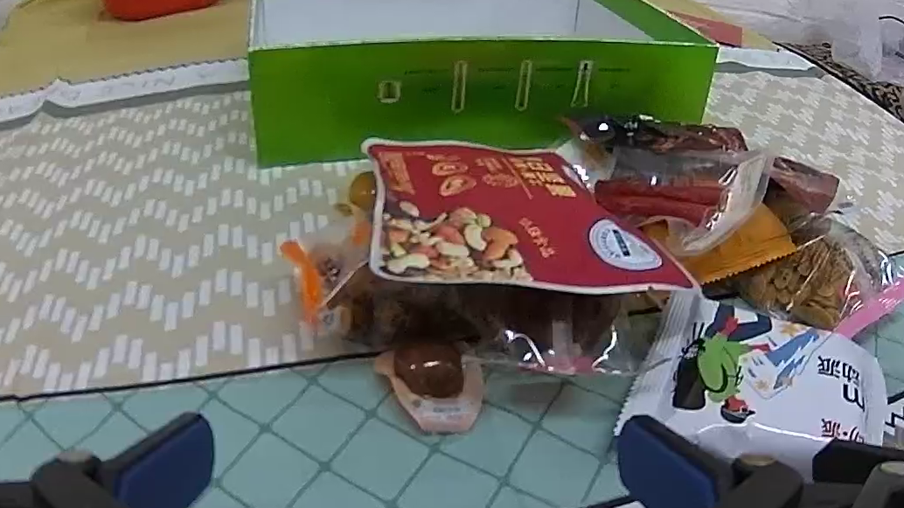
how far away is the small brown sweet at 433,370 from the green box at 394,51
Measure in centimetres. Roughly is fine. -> 18
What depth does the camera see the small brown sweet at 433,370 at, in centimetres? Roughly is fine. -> 22
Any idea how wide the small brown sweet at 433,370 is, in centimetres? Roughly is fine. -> 2
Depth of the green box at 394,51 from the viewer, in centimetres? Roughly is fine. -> 32
